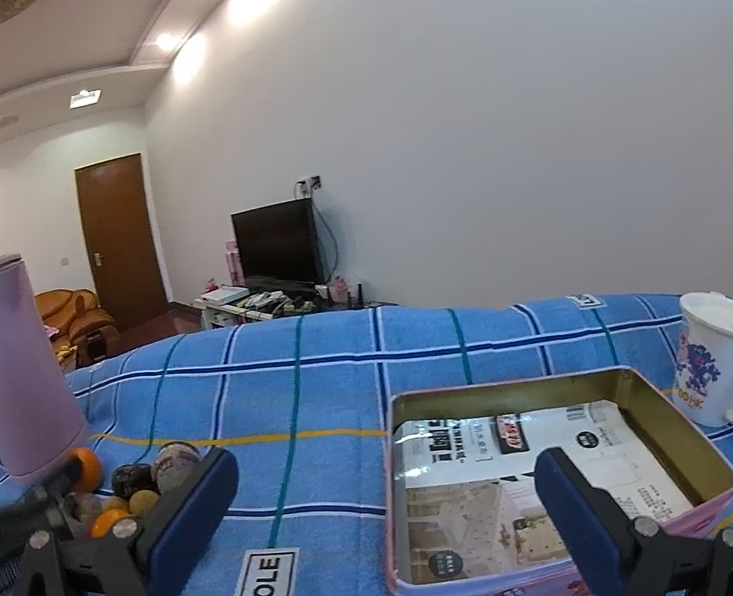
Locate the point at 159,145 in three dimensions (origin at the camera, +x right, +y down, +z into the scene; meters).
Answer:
(-2.321, -1.798, 3.284)

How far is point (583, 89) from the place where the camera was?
0.863 m

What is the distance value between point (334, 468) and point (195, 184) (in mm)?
3198

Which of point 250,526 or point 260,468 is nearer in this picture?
point 250,526

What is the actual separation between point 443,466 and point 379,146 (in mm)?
1491

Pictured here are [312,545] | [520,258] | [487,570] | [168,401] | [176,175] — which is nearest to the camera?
[487,570]

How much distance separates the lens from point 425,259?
1503 millimetres

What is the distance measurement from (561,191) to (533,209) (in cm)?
12.6

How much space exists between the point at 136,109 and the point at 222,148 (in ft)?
8.331

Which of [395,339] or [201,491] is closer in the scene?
[201,491]

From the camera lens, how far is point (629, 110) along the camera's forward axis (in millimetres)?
782

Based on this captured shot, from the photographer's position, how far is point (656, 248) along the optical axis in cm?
85.2

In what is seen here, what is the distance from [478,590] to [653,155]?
48.11 inches

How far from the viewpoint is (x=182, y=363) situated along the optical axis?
34.7 cm

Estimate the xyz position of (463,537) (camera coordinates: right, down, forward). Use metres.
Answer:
(0.055, 0.134, 0.164)

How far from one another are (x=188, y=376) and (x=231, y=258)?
2.303 m

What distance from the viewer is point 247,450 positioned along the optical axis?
26.6cm

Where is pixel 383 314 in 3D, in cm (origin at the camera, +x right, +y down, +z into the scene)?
(1.7, 1.6, 35.5)

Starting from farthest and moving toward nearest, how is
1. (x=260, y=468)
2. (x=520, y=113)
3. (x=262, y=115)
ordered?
(x=262, y=115) → (x=520, y=113) → (x=260, y=468)

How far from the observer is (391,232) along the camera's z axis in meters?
1.580

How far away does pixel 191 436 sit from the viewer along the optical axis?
0.287 m

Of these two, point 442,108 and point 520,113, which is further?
point 442,108

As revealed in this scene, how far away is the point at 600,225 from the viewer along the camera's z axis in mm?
974
